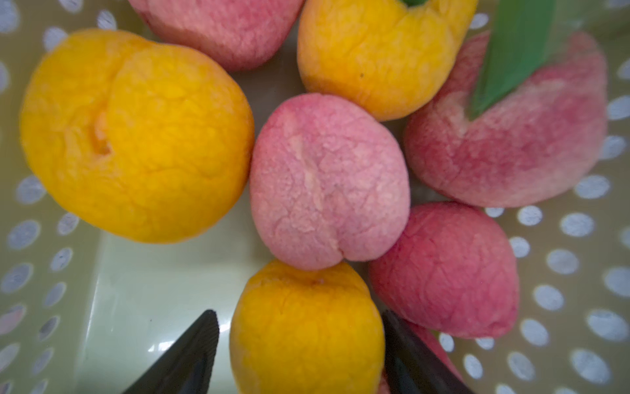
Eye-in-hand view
<question>Are my jaws positioned on the left of the basket at pixel x=41, y=273?
(1) No
(2) Yes</question>
<answer>1</answer>
<question>Consider the basket at pixel x=41, y=273. Is the yellow peach at pixel x=307, y=341 to its right or its left in the image?
(1) left
(2) right</question>
<answer>2</answer>
<question>The basket at pixel x=41, y=273 remains still. In the picture, must the yellow peach at pixel x=307, y=341 travel down or up to get to it?
(1) up
(2) down</question>
<answer>1</answer>
